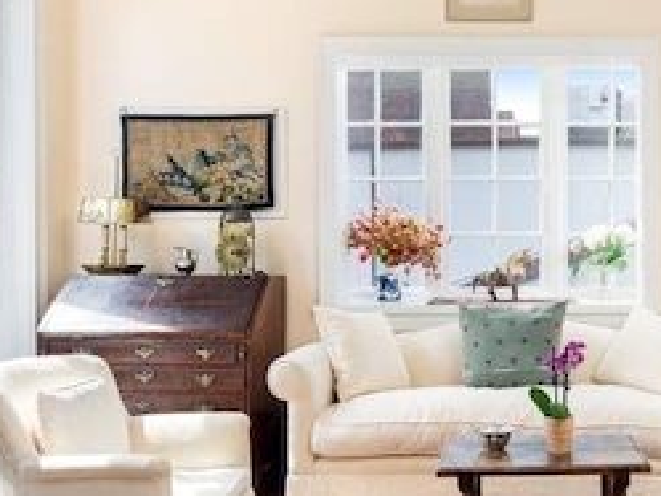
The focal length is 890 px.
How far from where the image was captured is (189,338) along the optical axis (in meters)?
4.01

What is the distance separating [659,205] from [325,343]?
1.75 meters

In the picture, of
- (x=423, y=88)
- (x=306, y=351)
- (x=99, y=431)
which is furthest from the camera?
(x=423, y=88)

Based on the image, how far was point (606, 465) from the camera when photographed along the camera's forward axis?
2.44 meters

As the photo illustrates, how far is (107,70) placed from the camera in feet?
15.6

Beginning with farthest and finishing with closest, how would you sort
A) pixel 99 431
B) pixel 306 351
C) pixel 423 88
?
pixel 423 88 → pixel 306 351 → pixel 99 431

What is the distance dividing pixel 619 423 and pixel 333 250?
1768mm

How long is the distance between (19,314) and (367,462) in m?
1.88

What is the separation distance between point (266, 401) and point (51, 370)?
1.40 meters

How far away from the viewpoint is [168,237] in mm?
4697

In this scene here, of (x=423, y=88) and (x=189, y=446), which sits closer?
(x=189, y=446)

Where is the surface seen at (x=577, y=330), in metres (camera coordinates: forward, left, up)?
(4.02, -1.16, -0.39)

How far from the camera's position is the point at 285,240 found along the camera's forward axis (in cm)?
458

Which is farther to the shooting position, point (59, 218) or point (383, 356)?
point (59, 218)

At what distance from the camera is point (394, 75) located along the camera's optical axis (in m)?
4.53

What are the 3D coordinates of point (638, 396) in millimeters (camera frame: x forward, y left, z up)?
(3461, -1258, -613)

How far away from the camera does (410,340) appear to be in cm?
408

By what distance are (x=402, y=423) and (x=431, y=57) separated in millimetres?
1899

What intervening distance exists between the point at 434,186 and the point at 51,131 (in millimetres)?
1837

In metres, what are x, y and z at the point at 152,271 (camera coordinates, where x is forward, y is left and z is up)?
(4.70, 0.84, -0.12)

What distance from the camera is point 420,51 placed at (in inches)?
174

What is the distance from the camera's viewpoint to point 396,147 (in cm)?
453
